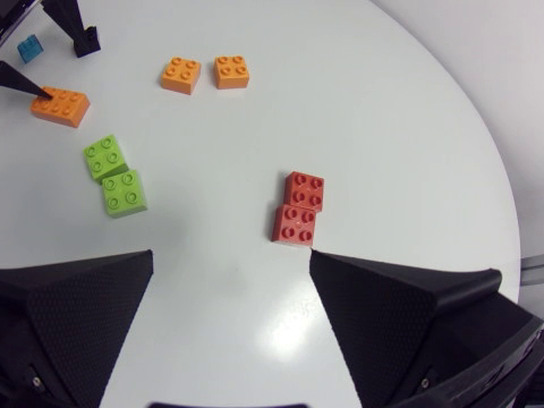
**Estimate how far from the lens the point at (210, 351) is.
A. 585 millimetres B. 333 millimetres C. 1028 millimetres D. 189 millimetres**
D

**Estimate how far from the lens the point at (93, 132) is.
A. 356 millimetres B. 644 millimetres C. 109 millimetres D. 197 millimetres**
D

**Estimate how far from the lens the point at (98, 330) is.
A. 104 millimetres B. 59 millimetres**
B

**Estimate how far from the lens the point at (241, 328) is.
A. 202 millimetres B. 106 millimetres C. 387 millimetres D. 55 millimetres**
A

